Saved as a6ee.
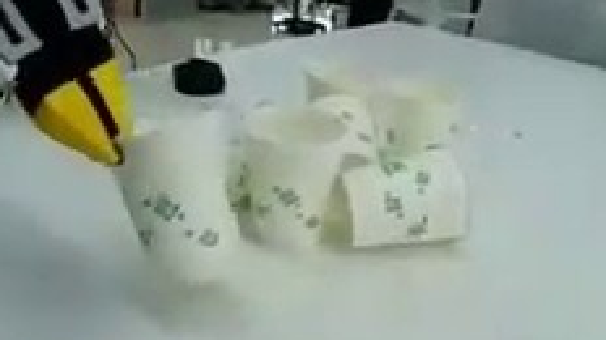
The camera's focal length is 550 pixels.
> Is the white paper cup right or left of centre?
Right.
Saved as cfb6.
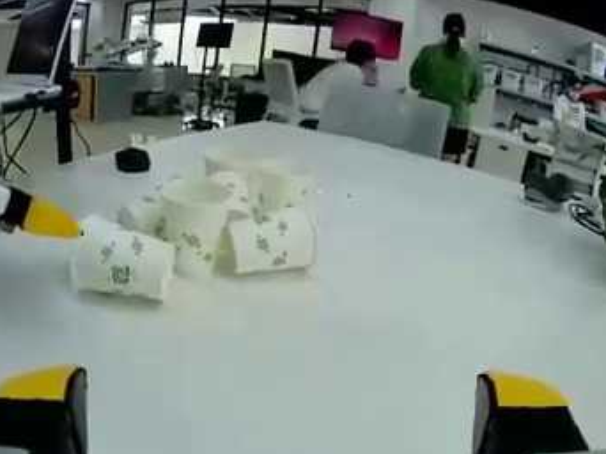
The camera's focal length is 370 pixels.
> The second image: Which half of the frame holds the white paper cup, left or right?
Left.
